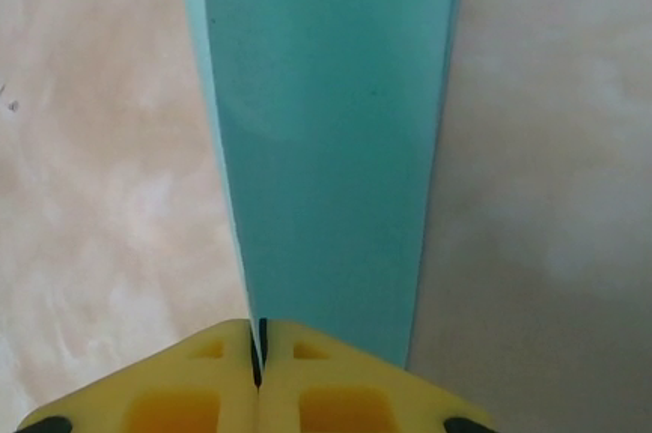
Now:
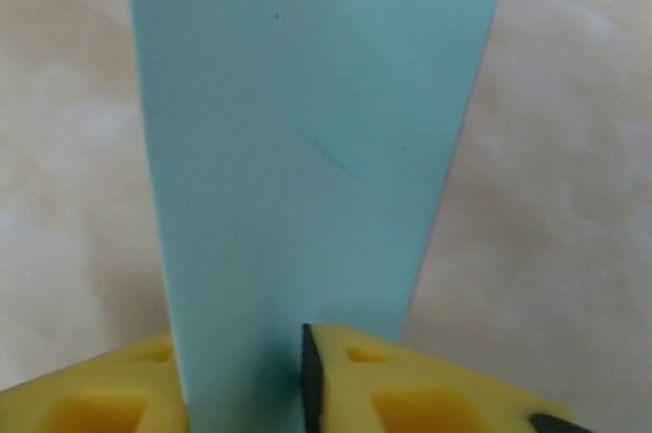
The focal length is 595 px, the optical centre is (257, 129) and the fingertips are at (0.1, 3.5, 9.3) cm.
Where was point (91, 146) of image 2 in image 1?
[151, 218]
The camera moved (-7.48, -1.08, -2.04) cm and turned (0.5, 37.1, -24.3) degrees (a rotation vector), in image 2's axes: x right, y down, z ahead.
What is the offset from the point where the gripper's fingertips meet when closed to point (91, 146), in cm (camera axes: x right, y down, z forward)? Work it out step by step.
Match in image 1: (151, 218)
Lens distortion: small
Without the rotation = (151, 218) rotated by (-0.5, -37.1, 24.3) degrees = (-421, 81)
Disparity in x = -421 - 91 = -512 px
Pixels from centre = -421 - 257 = -678 px
Depth = (focal length * move right - pixels from centre * move ahead) / disparity = (595 * (-7.48) - (-678) * (-2.04)) / (-512) = (-4450.6 - 1383.12) / (-512) = -5833.72 / (-512) = 11.4 cm
Right of the camera = (x - centre x) * depth / focal length = (91 - 257) * 11.4 / 595 = -3.2 cm
Down from the camera = (y - centre y) * depth / focal length = (146 - 129) * 11.4 / 595 = 0.3 cm
Offset = (right, down, depth) - fingertips = (-3.2, 0.3, 11.4) - (0.1, 3.5, 9.3) = (-3.3, -3.2, 2.1) cm
Is that point where the fingertips would close? no
